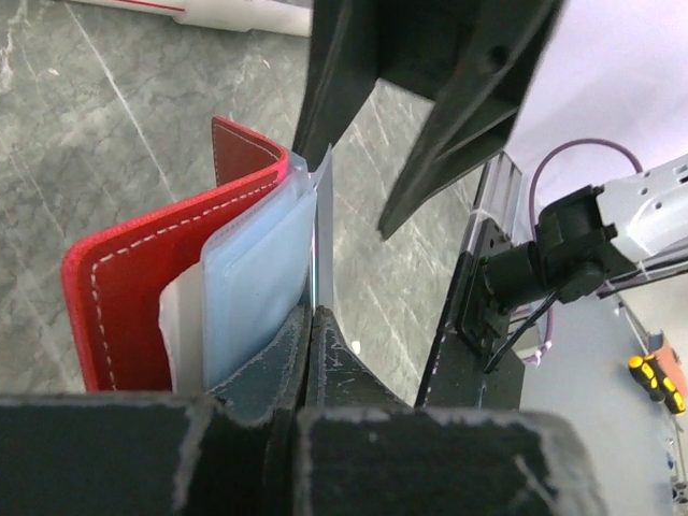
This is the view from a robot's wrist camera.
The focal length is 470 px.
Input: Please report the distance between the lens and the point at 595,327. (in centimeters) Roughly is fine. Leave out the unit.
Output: 71
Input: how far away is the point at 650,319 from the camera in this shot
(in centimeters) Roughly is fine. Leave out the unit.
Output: 94
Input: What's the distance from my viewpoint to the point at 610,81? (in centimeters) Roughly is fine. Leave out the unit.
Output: 61
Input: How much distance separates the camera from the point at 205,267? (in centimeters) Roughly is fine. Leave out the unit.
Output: 9
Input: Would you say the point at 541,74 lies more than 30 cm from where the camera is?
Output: Yes.
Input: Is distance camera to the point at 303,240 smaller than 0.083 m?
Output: No.
